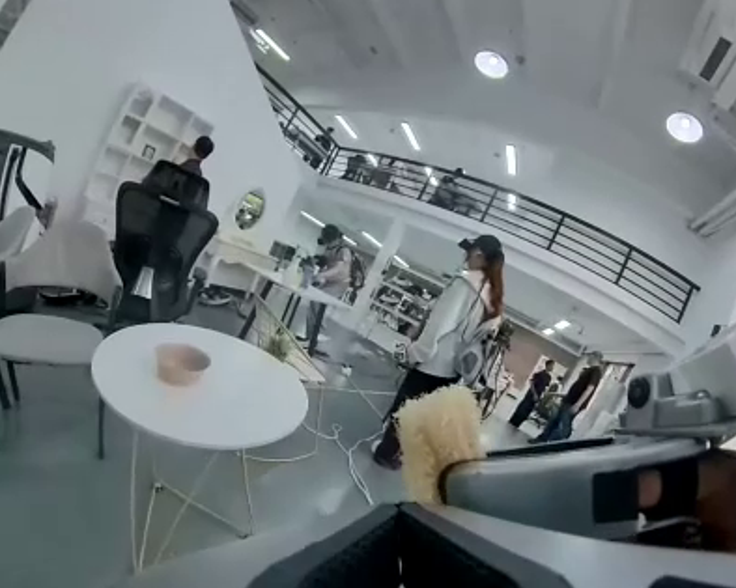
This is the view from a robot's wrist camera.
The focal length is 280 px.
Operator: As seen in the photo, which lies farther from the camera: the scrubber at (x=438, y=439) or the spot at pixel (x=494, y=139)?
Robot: spot at pixel (x=494, y=139)
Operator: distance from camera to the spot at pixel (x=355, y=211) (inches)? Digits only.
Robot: 223.3
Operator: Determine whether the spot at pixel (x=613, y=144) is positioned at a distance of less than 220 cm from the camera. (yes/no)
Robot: No
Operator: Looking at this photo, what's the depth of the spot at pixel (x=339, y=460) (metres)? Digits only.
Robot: 1.493
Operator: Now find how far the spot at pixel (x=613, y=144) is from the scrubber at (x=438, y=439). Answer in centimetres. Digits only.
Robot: 555.4
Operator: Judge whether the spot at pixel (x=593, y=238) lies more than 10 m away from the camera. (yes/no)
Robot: No
